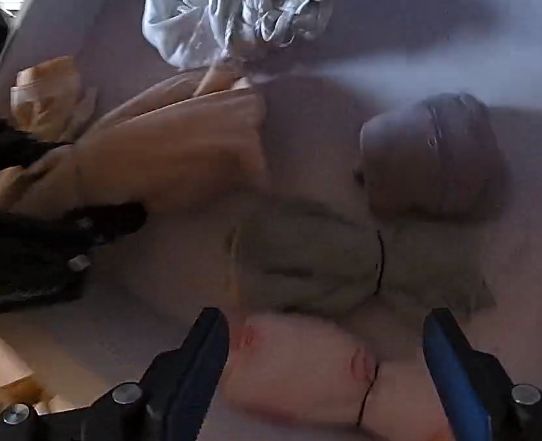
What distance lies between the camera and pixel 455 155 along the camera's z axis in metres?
0.200

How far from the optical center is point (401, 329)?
22.4cm

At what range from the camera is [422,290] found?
220mm

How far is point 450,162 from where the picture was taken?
201 mm

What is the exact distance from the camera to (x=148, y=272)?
0.290 meters

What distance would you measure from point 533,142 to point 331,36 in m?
0.165

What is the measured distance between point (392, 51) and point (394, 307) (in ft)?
0.582

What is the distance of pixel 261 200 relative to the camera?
277 millimetres

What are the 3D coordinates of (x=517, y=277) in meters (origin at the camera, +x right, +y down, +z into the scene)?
(0.154, 0.038, 0.218)

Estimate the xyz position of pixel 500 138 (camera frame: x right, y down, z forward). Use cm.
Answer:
(14.9, -5.3, 22.8)

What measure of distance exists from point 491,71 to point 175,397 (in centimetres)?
27.1

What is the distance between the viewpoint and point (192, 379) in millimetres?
89

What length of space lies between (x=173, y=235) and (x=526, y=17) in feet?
1.014

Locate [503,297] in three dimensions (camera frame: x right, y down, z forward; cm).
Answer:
(14.5, 5.1, 21.9)

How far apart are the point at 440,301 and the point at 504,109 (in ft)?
0.447

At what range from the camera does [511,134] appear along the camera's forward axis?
0.226 meters

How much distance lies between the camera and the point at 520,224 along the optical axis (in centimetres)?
22.0

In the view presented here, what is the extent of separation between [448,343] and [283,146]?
20.9 cm
